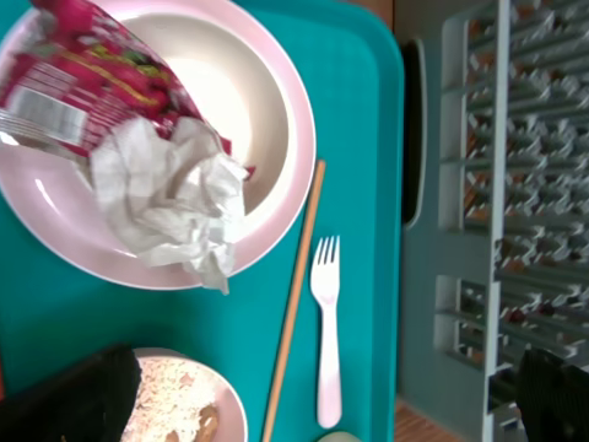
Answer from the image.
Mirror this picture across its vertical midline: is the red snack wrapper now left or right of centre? Right
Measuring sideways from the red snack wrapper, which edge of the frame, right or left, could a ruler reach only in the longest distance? Right
